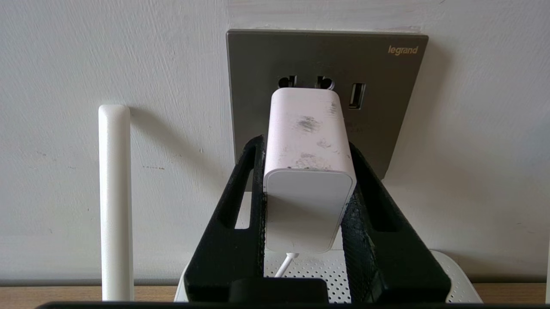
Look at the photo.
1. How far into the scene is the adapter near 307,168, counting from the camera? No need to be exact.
9 centimeters.
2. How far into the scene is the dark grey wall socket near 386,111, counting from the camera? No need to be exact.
14 centimeters.
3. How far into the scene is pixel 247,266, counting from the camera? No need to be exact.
7 centimeters.
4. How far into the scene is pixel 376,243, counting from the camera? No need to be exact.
7 centimeters.
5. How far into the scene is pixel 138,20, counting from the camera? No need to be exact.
12 centimeters.
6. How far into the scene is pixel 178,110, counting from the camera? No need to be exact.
15 centimeters.
